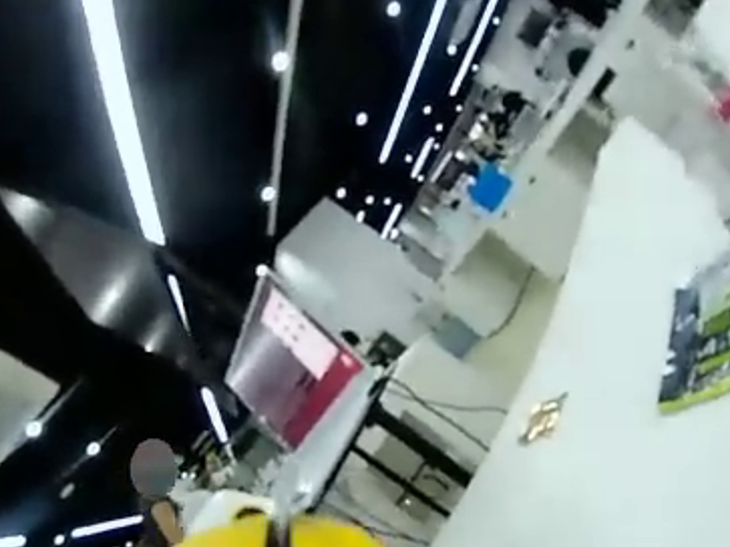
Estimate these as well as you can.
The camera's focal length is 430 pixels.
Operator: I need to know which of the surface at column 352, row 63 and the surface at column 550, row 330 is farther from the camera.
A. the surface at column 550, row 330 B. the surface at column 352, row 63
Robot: B
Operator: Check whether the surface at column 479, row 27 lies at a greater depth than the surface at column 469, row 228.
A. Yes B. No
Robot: A
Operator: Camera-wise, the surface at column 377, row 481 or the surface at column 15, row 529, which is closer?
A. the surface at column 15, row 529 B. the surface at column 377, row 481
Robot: B
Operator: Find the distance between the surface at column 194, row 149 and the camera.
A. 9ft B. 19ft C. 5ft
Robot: A
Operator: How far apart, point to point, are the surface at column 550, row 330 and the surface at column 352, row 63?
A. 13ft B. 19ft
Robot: A
